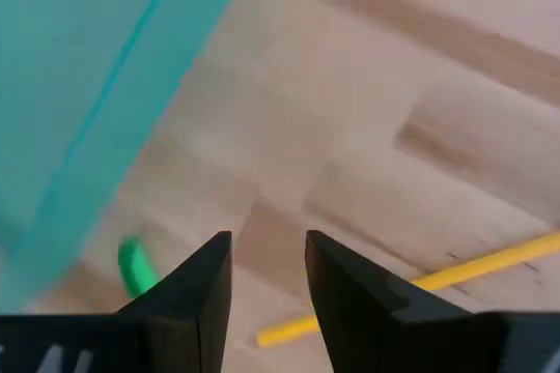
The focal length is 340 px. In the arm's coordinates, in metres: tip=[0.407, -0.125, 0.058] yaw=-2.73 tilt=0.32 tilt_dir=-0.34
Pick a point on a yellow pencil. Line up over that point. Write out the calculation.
Yellow pencil: pixel (451, 275)
Spot straight below the gripper: (292, 207)
Offset right in the image ≈ 0.077 m
Offset up in the image ≈ -0.030 m
Image right, in the arm's axes = (cos(yaw), sin(yaw)) = (cos(-2.73), sin(-2.73)) = (-0.916, -0.400)
Image up, in the arm's axes = (-sin(yaw), cos(yaw)) = (0.400, -0.916)
Move = offset right × image right + offset up × image up = 0.077 × (-0.916, -0.400) + (-0.030) × (0.400, -0.916) = (-0.083, -0.003) m
Goal = tip + move = (0.407, -0.125) + (-0.083, -0.003) = (0.324, -0.128) m
Length of the move = √((-0.083)² + (-0.003)²) = 0.083 m
Lined up before the move (within 0.02 m)? 0.083 ≥ 0.02, so no
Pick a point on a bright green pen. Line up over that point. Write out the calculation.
Bright green pen: pixel (138, 266)
Spot straight below the gripper: (292, 207)
Offset right in the image ≈ -0.082 m
Offset up in the image ≈ -0.036 m
Image right, in the arm's axes = (cos(yaw), sin(yaw)) = (cos(-2.73), sin(-2.73)) = (-0.916, -0.400)
Image up, in the arm's axes = (-sin(yaw), cos(yaw)) = (0.400, -0.916)
Move = offset right × image right + offset up × image up = -0.082 × (-0.916, -0.400) + (-0.036) × (0.400, -0.916) = (0.061, 0.066) m
Goal = tip + move = (0.407, -0.125) + (0.061, 0.066) = (0.468, -0.059) m
Length of the move = √(0.061² + 0.066²) = 0.090 m
Lined up before the move (within 0.02 m)? 0.090 ≥ 0.02, so no
